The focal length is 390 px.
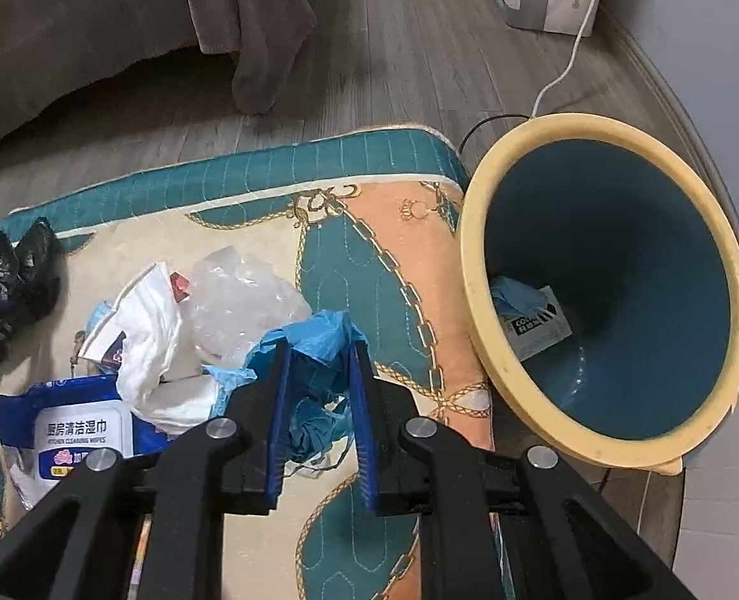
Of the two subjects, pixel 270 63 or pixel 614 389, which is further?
pixel 270 63

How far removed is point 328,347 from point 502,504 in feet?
0.22

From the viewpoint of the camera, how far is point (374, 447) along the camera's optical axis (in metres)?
0.08

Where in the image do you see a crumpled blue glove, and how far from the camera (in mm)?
(320, 347), 116 mm

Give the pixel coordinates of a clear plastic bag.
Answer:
(244, 303)

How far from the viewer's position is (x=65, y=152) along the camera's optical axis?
0.69 metres

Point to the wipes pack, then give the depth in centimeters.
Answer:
(79, 430), 18.8 centimeters

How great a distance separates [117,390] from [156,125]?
2.331 feet

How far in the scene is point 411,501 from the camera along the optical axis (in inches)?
2.82

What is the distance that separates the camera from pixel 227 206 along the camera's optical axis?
0.29 meters

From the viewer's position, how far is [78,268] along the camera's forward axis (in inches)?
11.26

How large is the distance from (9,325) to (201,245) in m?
0.20

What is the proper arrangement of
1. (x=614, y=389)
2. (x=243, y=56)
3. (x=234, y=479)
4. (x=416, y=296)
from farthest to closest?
(x=243, y=56)
(x=614, y=389)
(x=416, y=296)
(x=234, y=479)

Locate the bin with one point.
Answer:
[492,290]

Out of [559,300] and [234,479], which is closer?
[234,479]

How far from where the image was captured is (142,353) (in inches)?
7.57

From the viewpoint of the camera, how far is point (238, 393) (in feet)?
0.30

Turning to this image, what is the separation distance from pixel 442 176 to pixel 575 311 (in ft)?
0.96

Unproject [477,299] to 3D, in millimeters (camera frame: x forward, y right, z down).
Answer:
(213, 61, 1)

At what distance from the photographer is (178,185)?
0.963 ft

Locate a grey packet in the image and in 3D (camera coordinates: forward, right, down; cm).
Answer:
(537, 328), at (45.3, 20.8, 3.9)

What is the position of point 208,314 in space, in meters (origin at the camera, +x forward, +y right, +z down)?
(0.206, -0.089, 0.010)
